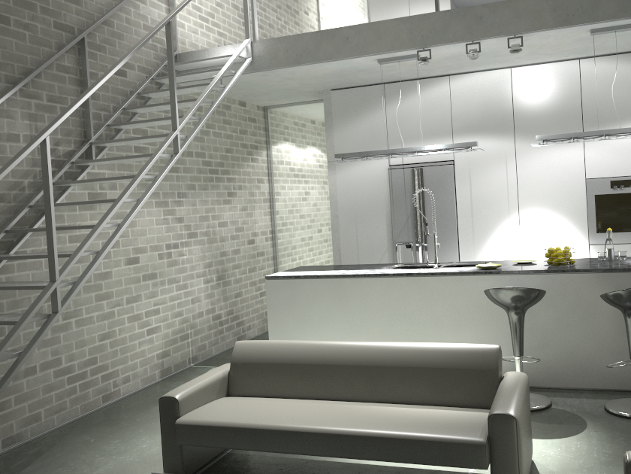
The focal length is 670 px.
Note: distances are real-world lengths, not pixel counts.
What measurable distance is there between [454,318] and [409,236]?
212 centimetres

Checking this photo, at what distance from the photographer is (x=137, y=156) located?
17.1 ft

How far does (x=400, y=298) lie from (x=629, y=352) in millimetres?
1887

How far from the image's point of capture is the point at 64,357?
213 inches

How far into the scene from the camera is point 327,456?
11.8 ft

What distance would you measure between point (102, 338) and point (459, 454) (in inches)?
141

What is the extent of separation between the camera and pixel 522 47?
6274 millimetres

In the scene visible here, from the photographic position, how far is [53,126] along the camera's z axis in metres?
4.09

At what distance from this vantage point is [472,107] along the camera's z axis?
737cm

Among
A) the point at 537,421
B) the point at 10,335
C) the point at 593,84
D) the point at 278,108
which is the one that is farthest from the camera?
the point at 278,108

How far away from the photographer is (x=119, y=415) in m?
5.52

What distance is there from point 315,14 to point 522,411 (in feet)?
29.0

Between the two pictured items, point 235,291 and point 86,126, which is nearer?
point 86,126

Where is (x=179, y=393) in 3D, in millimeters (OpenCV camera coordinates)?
(-818, 944, 4058)

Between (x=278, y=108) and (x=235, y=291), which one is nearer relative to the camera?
(x=235, y=291)

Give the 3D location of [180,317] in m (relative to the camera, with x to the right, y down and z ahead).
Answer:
(-1.40, 0.84, 6.95)

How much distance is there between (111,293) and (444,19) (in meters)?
3.86

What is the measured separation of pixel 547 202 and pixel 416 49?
2.33m

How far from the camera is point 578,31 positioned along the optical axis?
5.78m

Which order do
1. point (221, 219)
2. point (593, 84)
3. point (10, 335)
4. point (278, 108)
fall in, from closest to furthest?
point (10, 335)
point (593, 84)
point (221, 219)
point (278, 108)

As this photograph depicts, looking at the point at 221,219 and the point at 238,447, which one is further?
the point at 221,219

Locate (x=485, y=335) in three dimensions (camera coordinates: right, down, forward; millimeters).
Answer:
(1434, 825, 5613)

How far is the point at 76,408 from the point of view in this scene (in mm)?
5500
